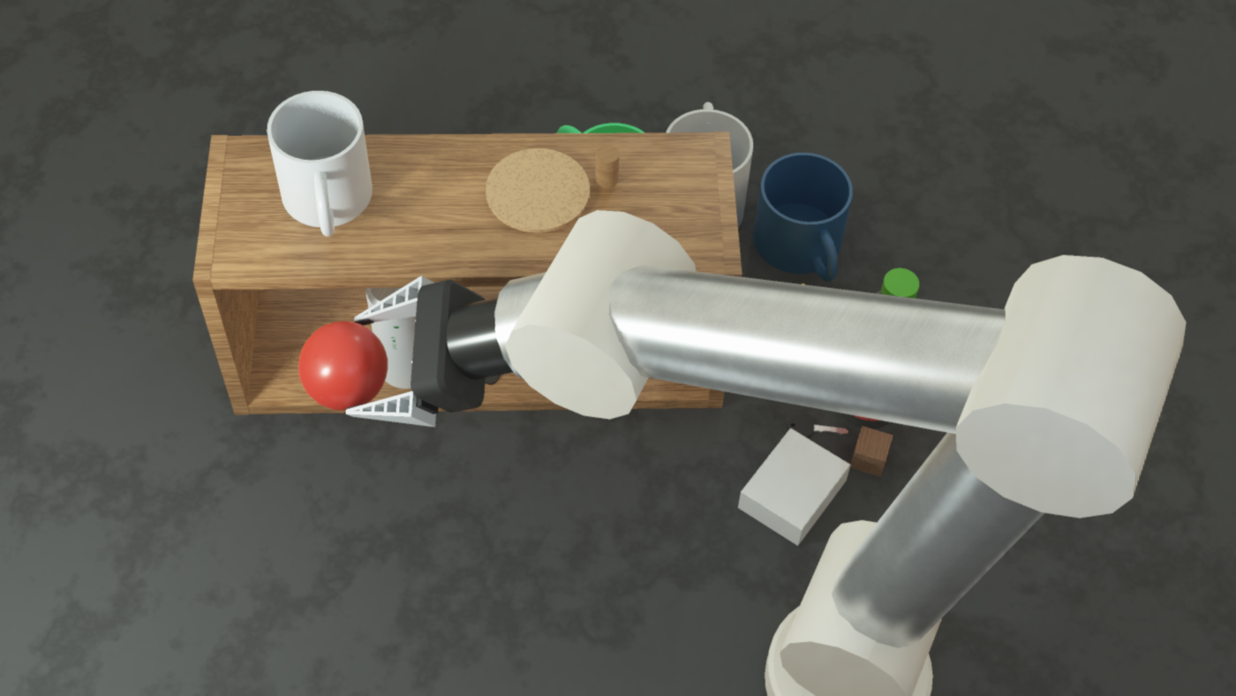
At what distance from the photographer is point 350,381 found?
1.351m

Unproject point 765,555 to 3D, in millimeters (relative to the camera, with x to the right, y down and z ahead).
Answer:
(131, 184, 1512)

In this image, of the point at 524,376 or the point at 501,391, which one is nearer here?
the point at 524,376

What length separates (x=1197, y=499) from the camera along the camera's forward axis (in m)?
1.555

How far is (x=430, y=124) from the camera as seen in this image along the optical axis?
69.94 inches

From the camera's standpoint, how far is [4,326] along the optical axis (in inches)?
63.92

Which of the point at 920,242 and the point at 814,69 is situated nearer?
the point at 920,242

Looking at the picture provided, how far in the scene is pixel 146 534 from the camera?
150.6 centimetres

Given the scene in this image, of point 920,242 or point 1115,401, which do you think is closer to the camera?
point 1115,401

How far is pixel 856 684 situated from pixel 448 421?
47.6cm

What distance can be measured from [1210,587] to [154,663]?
3.023ft

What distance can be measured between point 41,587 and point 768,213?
0.744 metres

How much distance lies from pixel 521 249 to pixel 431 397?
18.2 cm

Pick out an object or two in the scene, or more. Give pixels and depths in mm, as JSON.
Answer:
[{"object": "key", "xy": [809, 427], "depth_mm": 1582}, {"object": "block", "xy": [871, 451], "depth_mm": 1539}]

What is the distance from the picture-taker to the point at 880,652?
1271mm

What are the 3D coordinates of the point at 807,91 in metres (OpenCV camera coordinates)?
(0.202, -0.274, 1.816)

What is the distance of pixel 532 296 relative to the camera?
1.236 meters

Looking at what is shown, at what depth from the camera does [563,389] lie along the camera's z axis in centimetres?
125.3
